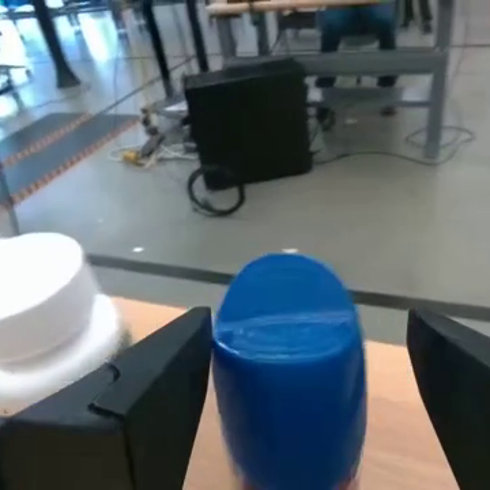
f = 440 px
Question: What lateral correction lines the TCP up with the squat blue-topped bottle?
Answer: left: 0.008 meters

